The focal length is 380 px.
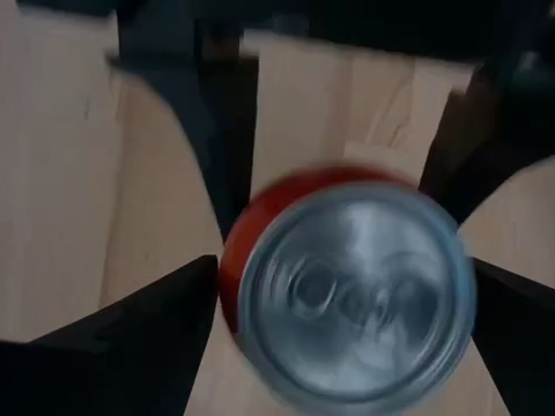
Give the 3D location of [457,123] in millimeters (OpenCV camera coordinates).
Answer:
(61, -29, 123)

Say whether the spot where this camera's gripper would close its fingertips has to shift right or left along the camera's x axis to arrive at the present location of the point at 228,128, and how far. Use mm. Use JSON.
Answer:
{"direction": "left", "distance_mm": 36}

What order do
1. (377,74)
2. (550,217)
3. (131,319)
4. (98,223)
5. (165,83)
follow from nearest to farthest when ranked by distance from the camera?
(131,319)
(165,83)
(98,223)
(377,74)
(550,217)

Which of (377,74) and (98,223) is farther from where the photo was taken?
(377,74)

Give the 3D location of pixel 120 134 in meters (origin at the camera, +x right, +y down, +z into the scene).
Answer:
(-0.092, -0.044, 0.231)

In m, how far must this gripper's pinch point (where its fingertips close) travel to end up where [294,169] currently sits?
0.145

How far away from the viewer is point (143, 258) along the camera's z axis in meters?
0.231

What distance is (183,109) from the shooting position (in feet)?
0.374

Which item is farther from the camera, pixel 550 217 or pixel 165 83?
pixel 550 217

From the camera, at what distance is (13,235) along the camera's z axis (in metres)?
0.221

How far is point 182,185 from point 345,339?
174mm

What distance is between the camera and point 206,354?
0.236 metres

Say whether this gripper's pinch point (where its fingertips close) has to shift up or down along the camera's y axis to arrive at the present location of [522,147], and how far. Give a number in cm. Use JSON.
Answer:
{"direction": "up", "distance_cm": 3.7}

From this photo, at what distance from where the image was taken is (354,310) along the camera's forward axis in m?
0.083

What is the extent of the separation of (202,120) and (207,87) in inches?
0.47

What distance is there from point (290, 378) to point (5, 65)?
23.9 cm

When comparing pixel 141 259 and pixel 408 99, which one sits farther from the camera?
pixel 408 99

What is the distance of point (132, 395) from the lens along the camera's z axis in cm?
6.6

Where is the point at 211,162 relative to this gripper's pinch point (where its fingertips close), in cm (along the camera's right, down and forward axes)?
(-4.2, -3.5, 1.9)

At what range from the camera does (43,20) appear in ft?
0.740

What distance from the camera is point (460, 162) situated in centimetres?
10.7

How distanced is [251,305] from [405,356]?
0.038 meters

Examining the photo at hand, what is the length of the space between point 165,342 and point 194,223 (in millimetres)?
163

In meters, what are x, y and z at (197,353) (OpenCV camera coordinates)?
(-0.019, 0.035, 0.092)

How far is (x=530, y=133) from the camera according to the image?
90 millimetres

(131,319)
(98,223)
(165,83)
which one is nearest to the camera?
(131,319)

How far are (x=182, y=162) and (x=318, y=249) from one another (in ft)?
0.558
